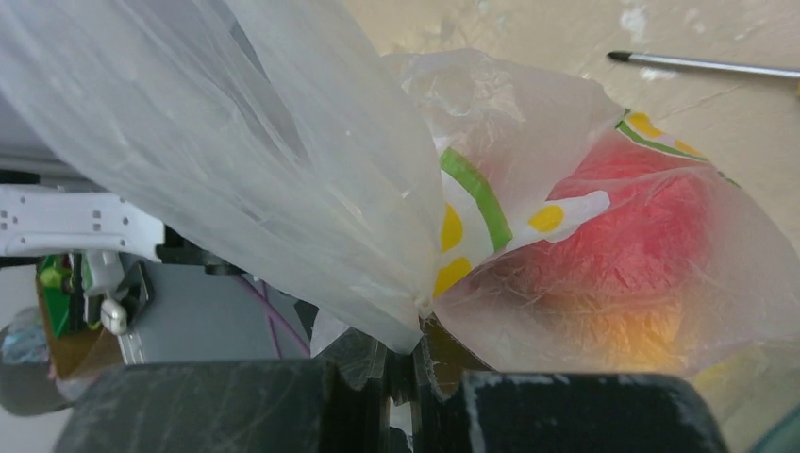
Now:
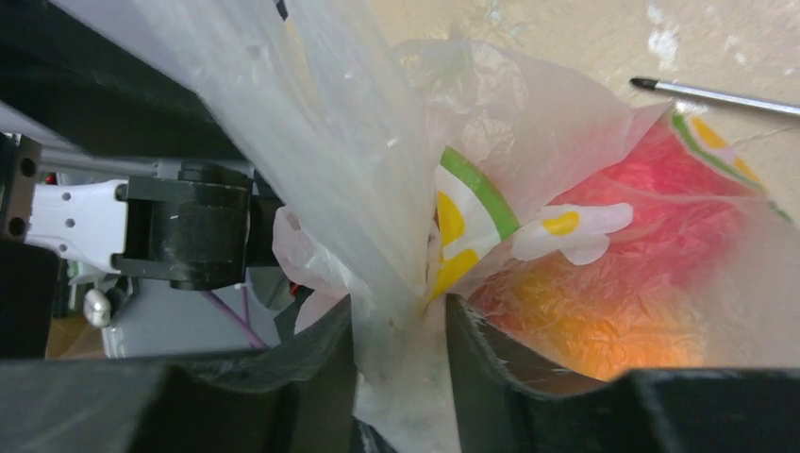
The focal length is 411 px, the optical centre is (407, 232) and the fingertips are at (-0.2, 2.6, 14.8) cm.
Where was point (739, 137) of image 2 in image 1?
[703, 96]
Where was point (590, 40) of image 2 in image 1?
[570, 22]
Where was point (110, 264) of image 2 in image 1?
[155, 253]
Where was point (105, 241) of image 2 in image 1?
[149, 234]
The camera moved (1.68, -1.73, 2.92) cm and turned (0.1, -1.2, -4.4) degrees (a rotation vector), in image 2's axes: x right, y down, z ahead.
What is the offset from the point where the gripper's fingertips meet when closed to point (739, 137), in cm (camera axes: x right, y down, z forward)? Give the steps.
Same point in image 1: (703, 96)
Lens distortion: small
With the camera's turn undone = (703, 96) rotated by (-0.1, 1.2, 4.4) degrees = (726, 118)
Parallax in y = 118 - 137 = -19 px
Pixels from centre = 118 - 232 = -114 px
Depth = (focal length × move down - pixels from centre × move ahead) / parallax = (411 × (-1.73) - (-114) × 2.92) / (-19) = (-711.03 - (-332.88)) / (-19) = -378.15 / (-19) = 19.9 cm
Right of the camera ≈ 16.3 cm
Down from the camera ≈ -4.7 cm
Offset = (right, down, depth) - fingertips = (16.3, -4.7, 19.9) - (-0.2, 2.6, 14.8) = (16.5, -7.3, 5.1) cm
Between the fingers? no
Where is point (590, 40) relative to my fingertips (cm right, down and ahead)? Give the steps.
Same point in image 1: (570, 22)
Lens distortion: small
With the camera's turn undone = (570, 22) rotated by (-0.1, 1.2, 4.4) degrees = (596, 35)
Parallax in x = 596 - 590 = 6 px, too small to triangulate
Depth ≈ 24.5 cm
Right of the camera ≈ 11.0 cm
Down from the camera ≈ -11.6 cm
Offset = (right, down, depth) - fingertips = (11.0, -11.6, 24.5) - (-0.2, 2.6, 14.8) = (11.2, -14.2, 9.7) cm
Between the fingers? no
